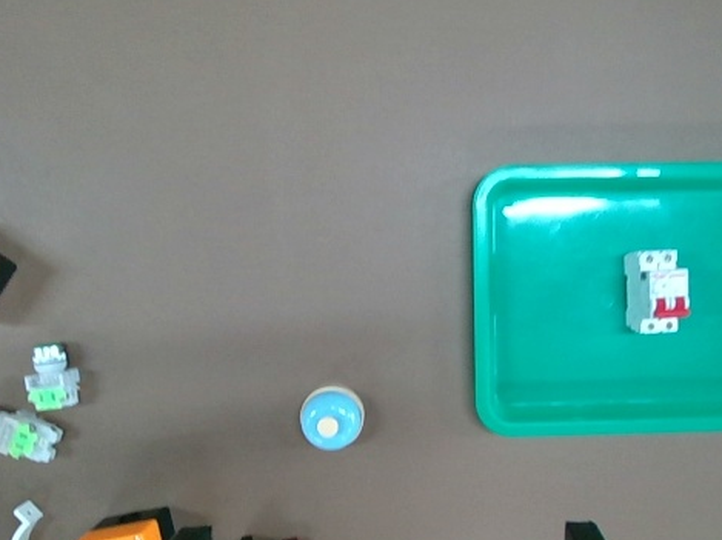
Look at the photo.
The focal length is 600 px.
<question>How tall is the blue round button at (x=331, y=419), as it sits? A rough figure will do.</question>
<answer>Its top is 4 centimeters up.</answer>
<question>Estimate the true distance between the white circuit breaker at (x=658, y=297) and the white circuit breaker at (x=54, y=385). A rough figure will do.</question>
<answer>58 centimeters or so.</answer>
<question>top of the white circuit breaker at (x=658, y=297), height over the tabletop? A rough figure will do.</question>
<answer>Its top is 7 centimeters up.</answer>
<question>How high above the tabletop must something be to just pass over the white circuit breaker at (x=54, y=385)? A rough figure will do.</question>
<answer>Its top is 3 centimeters up.</answer>
